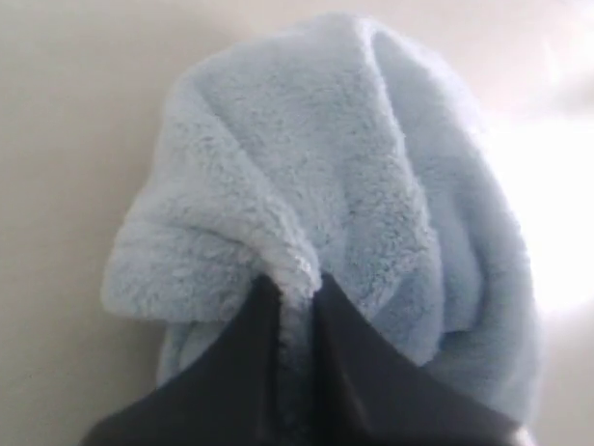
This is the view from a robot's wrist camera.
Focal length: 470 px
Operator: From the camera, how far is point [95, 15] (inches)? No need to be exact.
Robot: approximately 6 inches
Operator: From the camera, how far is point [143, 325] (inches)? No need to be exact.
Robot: approximately 6 inches
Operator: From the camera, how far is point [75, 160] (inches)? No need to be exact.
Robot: approximately 6 inches
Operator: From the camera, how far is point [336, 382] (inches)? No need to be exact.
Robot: approximately 3 inches
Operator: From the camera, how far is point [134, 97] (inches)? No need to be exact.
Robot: approximately 7 inches
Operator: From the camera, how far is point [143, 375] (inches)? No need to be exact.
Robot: approximately 6 inches
